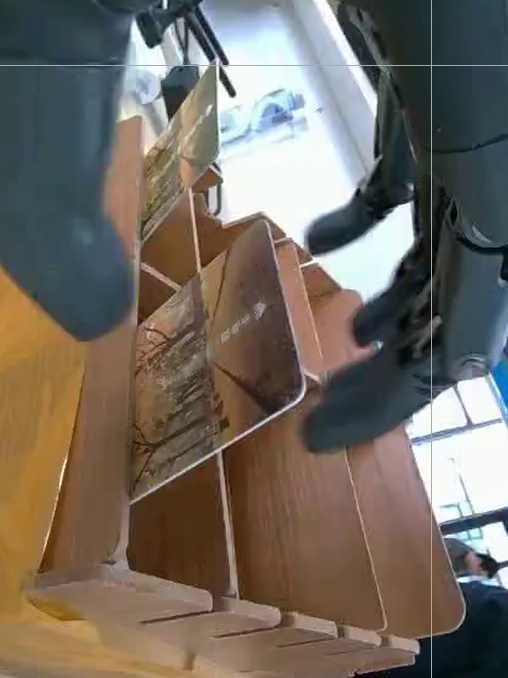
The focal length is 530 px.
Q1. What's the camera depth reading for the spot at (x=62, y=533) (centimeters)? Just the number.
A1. 11.6

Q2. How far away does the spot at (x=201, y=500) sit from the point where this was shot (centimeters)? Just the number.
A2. 14.4

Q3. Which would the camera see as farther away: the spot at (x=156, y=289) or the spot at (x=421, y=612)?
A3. spot at (x=421, y=612)

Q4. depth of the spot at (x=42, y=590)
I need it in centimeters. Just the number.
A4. 10.7

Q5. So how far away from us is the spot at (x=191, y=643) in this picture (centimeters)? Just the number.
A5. 14.5

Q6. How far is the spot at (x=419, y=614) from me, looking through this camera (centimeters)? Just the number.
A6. 21.2

